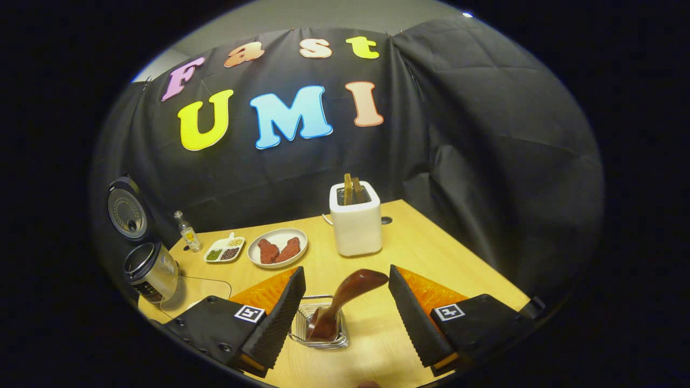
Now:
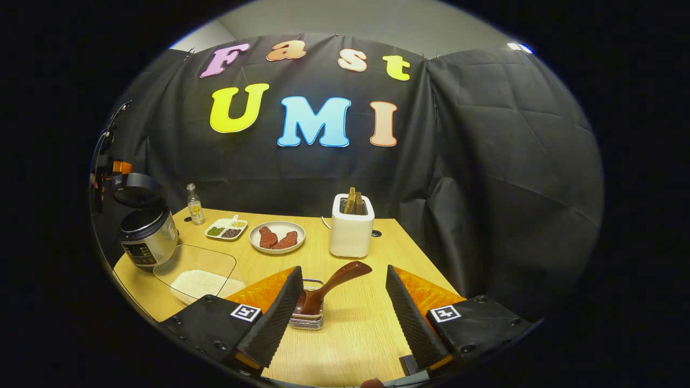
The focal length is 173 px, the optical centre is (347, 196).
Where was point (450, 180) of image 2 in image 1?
[449, 147]
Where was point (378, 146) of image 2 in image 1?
[364, 127]
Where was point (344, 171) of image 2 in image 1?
[335, 160]
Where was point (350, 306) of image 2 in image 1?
[376, 314]
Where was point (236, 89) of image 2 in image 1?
[200, 103]
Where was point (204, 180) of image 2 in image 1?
[193, 204]
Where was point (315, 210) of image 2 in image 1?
[313, 209]
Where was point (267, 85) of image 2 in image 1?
[231, 91]
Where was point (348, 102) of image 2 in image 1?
[321, 89]
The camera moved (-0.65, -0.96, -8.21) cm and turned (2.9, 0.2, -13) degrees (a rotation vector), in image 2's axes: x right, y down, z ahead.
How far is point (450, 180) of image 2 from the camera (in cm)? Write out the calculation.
In image 1: (449, 147)
Lens distortion: too large to triangulate
Depth ≈ 77.8 cm
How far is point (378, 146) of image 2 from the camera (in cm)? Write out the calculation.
In image 1: (364, 127)
Lens distortion: too large to triangulate
Depth ≈ 90.5 cm
